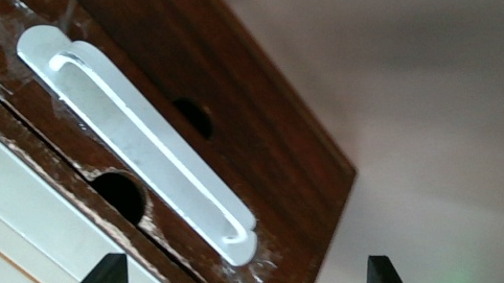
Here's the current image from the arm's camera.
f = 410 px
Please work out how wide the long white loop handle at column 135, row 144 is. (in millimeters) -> 37 mm
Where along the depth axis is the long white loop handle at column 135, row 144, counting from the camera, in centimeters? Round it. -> 26 cm
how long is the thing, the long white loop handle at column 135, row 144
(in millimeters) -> 208 mm
